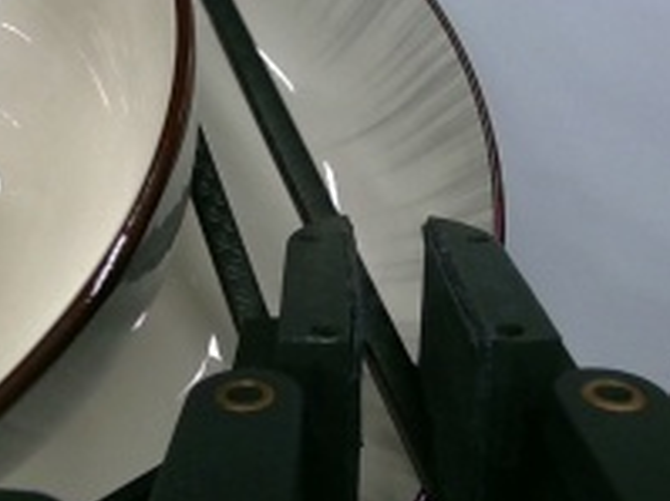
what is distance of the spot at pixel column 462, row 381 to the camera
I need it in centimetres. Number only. 7.9
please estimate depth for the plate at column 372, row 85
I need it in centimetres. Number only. 14.4
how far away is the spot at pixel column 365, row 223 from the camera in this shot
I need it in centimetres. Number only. 14.0
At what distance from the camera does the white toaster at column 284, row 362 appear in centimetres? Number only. Not in view.
